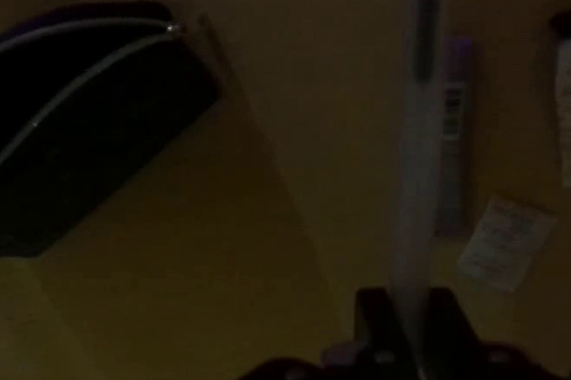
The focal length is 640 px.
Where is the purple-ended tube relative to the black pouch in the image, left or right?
Right
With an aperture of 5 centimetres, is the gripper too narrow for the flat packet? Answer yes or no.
No
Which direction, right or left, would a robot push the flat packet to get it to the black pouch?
Left
